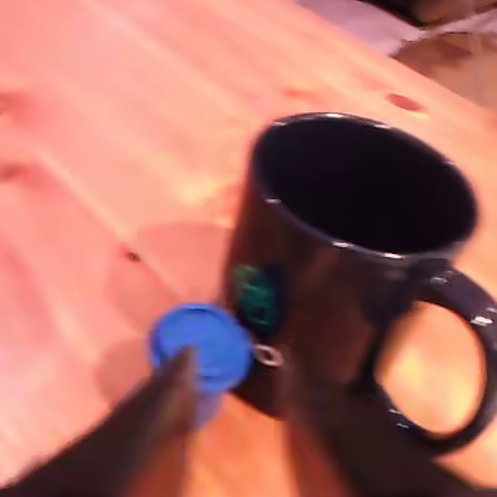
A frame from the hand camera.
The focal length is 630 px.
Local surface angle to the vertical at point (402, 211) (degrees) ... 1°
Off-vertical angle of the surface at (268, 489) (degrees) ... 90°
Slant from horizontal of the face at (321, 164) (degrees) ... 85°
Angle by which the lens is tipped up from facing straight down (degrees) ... 48°
